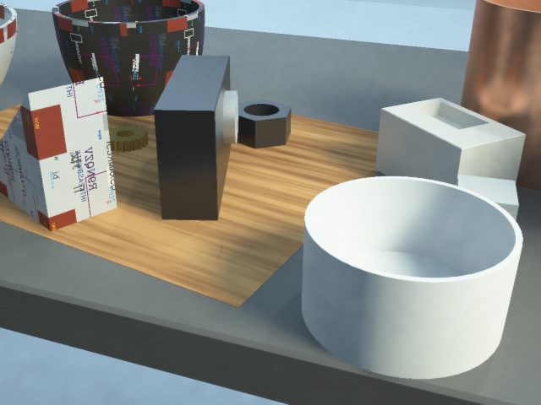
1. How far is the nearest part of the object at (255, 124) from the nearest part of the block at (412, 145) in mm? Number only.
68
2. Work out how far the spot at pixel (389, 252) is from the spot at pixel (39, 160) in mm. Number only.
179
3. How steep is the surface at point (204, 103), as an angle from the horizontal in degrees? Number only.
0
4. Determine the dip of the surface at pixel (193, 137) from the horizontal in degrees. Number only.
90
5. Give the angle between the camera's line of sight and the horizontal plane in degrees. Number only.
28
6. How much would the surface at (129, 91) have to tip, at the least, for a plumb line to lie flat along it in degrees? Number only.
16
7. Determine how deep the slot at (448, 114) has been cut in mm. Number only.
9
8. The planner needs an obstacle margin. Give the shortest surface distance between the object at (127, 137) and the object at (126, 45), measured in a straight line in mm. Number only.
32
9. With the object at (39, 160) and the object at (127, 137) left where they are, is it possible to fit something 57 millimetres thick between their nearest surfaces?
No.
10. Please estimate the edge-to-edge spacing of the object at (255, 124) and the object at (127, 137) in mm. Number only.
57
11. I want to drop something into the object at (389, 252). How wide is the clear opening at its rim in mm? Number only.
82
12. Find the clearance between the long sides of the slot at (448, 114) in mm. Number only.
23
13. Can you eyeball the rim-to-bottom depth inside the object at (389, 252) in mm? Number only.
39
